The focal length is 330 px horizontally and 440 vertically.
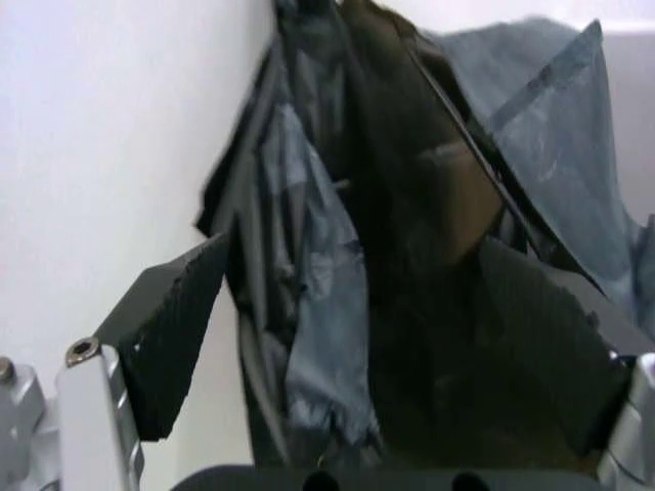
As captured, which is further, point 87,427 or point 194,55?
point 194,55

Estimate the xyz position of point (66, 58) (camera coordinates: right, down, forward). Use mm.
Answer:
(-180, -99, 224)

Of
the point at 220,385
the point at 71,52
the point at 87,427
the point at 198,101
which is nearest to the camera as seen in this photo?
the point at 87,427

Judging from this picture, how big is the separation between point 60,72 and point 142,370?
0.766 ft

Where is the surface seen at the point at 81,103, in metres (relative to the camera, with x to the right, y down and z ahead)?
(-0.178, -0.079, 0.236)

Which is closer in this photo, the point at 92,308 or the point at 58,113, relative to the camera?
the point at 58,113

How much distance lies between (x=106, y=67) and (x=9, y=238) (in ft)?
0.39

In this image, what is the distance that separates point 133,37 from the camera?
0.24m

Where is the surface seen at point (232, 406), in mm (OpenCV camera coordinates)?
(-116, 145, 403)

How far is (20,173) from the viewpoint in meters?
0.23

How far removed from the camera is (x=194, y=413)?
0.38m

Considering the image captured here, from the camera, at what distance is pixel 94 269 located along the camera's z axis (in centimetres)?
27.3

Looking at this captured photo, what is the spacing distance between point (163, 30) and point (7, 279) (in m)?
0.18

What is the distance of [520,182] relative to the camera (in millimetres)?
185

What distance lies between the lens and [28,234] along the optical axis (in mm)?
242

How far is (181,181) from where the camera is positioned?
0.950 feet

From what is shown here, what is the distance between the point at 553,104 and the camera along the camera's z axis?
0.19 meters

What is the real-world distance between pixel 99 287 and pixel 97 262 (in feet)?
0.06

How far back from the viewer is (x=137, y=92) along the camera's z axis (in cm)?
25.2

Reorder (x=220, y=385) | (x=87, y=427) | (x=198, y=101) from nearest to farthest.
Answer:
(x=87, y=427), (x=198, y=101), (x=220, y=385)

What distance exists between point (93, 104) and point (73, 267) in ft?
0.33

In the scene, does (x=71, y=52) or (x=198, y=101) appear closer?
(x=71, y=52)

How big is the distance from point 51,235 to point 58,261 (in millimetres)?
17
